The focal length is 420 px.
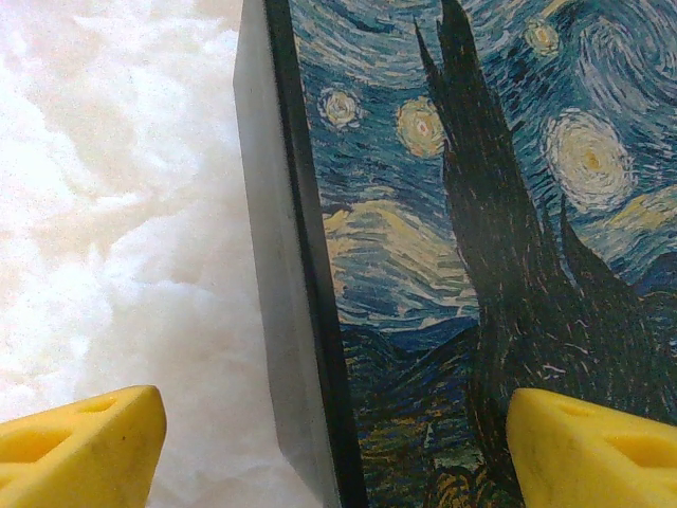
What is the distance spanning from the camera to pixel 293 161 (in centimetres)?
9.3

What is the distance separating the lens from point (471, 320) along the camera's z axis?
101 millimetres

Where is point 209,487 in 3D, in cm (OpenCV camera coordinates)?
(-4.4, 8.3, 15.0)

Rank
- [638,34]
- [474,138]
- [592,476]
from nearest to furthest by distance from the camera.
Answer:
[592,476]
[474,138]
[638,34]

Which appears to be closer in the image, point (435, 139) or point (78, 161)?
point (435, 139)

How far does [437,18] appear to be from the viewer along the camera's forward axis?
0.370ft

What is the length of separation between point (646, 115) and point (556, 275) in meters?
0.07

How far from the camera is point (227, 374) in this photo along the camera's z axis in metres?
0.16

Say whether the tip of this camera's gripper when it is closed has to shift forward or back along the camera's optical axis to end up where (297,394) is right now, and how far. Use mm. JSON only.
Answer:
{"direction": "forward", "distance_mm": 22}

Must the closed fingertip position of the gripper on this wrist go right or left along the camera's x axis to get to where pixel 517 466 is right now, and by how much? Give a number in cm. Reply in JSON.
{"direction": "right", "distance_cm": 4.0}

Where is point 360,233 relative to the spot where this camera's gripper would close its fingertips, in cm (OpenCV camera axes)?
(0.6, -4.0, 0.1)

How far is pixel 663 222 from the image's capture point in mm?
128

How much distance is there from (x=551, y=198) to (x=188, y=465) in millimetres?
149

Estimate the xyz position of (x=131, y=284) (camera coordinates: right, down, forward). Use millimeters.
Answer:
(-75, 10, 155)

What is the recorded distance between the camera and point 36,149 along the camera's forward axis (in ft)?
0.51

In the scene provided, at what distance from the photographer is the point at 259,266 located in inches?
6.28

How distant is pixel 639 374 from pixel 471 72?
96 mm

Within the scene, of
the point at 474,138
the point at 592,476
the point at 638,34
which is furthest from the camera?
the point at 638,34

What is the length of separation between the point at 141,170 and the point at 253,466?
122 millimetres

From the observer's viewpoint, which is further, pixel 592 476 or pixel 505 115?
pixel 505 115

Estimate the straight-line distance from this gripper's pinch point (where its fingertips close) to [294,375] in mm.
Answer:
24

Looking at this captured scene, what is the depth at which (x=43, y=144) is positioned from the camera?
0.509 ft

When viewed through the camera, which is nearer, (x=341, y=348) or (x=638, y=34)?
(x=341, y=348)

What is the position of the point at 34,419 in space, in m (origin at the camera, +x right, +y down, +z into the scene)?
(-0.054, 0.029, 0.075)

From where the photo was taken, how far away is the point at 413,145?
0.10m

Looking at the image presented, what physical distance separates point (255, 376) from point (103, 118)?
0.12 metres

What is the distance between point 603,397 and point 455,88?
91 millimetres
